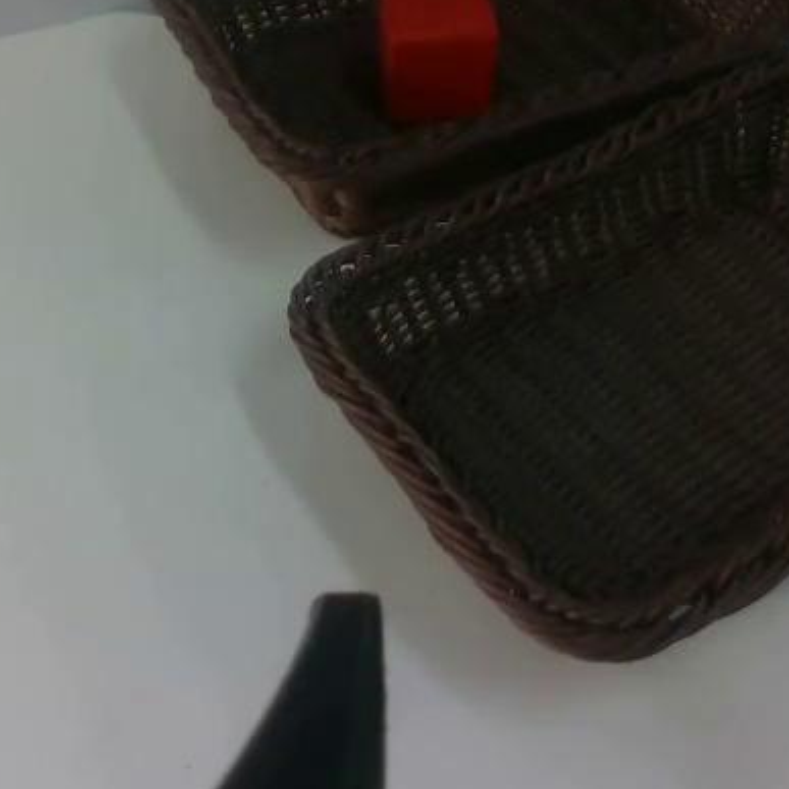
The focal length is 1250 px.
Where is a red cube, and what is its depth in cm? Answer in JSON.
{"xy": [437, 15], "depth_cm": 57.7}
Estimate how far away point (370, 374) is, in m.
0.450
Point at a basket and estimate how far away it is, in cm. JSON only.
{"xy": [645, 372], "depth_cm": 50.9}
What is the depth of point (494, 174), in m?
0.559
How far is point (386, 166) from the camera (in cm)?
51.2
